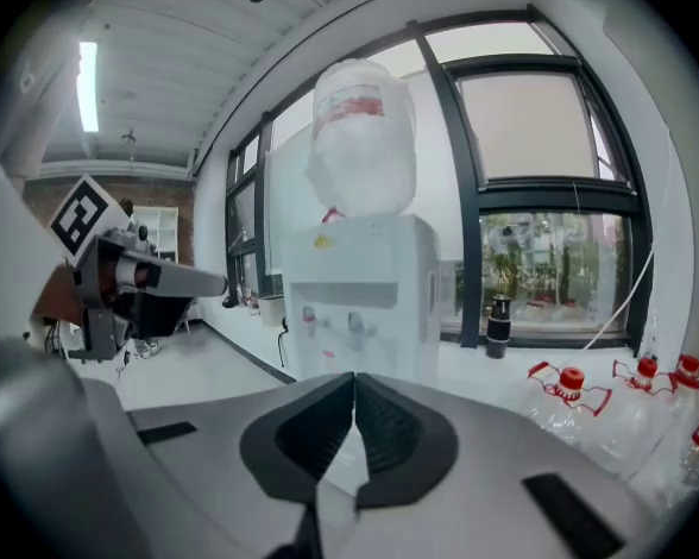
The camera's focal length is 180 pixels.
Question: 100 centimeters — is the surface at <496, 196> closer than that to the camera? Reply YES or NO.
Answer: YES.

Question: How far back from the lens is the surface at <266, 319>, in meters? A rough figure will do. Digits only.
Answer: 1.21

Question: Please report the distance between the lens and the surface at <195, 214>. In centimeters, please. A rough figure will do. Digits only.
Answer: 238

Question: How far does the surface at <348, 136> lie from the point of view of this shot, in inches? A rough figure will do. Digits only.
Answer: 12

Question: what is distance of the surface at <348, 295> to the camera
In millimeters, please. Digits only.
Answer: 331

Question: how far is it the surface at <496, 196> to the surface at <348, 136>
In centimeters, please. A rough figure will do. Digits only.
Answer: 70

